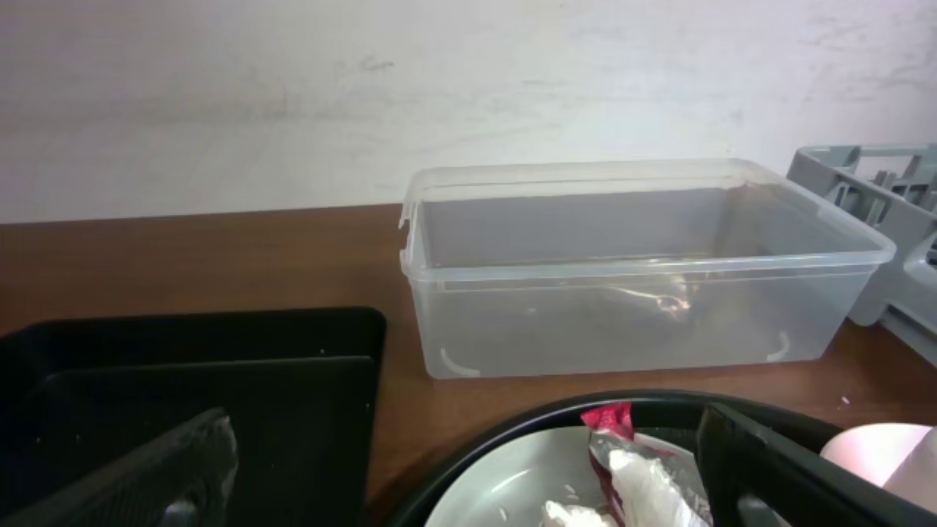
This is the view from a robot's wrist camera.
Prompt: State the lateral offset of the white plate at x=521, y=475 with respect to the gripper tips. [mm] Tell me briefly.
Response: 29 mm right, more or less.

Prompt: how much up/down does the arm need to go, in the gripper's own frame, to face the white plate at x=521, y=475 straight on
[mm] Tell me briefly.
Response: That's 145 mm down, gripper frame.

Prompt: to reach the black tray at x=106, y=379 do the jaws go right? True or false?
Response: false

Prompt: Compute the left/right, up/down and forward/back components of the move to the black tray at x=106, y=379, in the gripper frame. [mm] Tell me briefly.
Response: You'd move 267 mm left, 155 mm down and 203 mm forward.

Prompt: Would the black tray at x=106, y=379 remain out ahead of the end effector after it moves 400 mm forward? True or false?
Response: false

